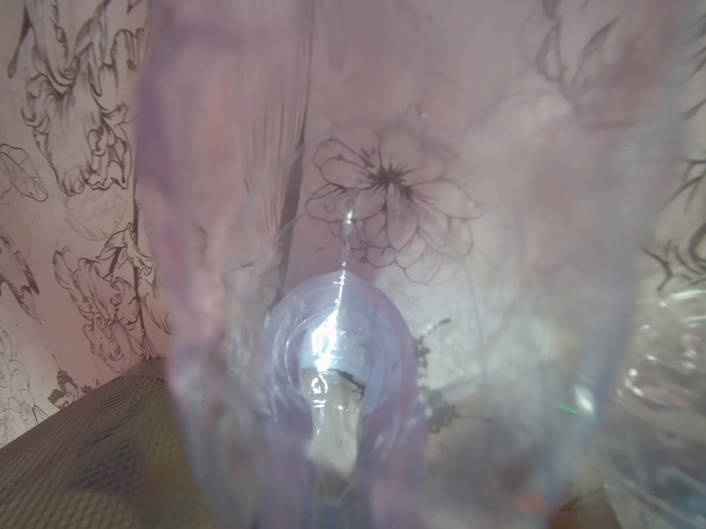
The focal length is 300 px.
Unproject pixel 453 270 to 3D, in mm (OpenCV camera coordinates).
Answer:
(37, 2, 112)

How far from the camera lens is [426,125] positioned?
9.8cm

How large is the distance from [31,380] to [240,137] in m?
0.319

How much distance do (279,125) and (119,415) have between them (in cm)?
14.6

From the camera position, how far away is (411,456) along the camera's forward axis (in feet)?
0.474

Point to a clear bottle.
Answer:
(341, 320)

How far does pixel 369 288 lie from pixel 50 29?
7.28 inches

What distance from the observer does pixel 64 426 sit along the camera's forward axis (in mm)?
133

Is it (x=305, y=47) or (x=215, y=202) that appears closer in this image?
(x=305, y=47)

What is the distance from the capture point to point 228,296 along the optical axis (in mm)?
148

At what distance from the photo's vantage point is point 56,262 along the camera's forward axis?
18.6 cm

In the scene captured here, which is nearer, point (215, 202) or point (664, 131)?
point (664, 131)

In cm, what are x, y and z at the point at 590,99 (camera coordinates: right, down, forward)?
(6.5, -4.2, 8.5)

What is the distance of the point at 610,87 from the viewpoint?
3.28 inches

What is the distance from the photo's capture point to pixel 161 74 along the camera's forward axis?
0.119 meters

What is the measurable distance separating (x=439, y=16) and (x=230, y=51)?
75 millimetres

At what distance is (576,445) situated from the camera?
120 mm

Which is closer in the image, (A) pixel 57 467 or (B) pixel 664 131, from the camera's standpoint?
(B) pixel 664 131
